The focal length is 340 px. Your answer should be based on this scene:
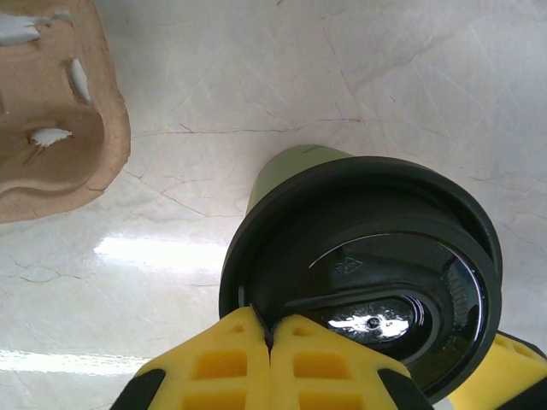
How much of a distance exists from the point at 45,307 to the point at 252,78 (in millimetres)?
189

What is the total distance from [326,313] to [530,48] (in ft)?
0.693

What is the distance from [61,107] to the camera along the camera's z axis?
16.8cm

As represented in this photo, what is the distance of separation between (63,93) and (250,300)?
0.484 ft

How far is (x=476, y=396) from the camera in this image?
0.597ft

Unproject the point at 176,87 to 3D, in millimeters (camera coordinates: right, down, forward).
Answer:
(-48, -62, 176)

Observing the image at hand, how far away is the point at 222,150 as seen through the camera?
19.1 centimetres

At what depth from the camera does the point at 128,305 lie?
8.53 inches

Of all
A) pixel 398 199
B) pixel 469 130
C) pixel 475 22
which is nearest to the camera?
pixel 398 199

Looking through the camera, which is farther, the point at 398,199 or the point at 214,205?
the point at 214,205

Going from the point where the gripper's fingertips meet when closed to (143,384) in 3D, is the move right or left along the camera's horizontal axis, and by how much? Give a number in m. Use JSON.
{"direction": "left", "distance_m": 0.023}

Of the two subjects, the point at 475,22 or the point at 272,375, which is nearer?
the point at 272,375

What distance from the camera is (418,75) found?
0.630ft

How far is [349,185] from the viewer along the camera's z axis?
0.091m

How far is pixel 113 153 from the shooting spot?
0.445ft

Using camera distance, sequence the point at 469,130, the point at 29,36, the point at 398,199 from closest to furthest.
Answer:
1. the point at 398,199
2. the point at 29,36
3. the point at 469,130

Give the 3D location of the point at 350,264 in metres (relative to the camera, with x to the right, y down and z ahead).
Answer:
(0.022, 0.015, 0.088)

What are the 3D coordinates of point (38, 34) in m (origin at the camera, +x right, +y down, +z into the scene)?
(-0.110, -0.082, 0.159)

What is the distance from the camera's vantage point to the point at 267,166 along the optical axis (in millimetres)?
197

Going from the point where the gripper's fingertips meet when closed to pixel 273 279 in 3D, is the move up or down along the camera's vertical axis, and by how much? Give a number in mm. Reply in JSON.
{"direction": "up", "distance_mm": 17}

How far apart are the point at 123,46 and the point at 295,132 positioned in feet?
0.325

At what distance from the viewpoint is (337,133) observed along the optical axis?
19.7cm

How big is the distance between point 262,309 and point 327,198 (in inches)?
1.31

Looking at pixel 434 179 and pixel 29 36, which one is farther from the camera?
pixel 29 36

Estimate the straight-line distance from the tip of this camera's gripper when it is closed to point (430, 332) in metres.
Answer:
0.049

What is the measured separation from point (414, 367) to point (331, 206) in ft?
0.206

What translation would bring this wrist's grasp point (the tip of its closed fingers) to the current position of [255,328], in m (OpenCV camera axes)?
(-0.004, -0.006, -0.013)
